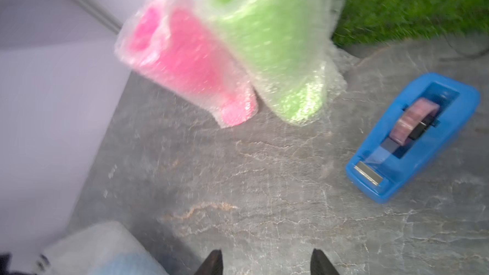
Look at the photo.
Question: Gripper needs to line up with the bubble wrap at (165, 45). Right or left?
Answer: left

Question: Which way — right or left — should the gripper move to line up with the blue tape dispenser?
Answer: right

Question: As the frame is displayed, does the bubble wrap at (165, 45) sit down or up from the blue tape dispenser?
Answer: up

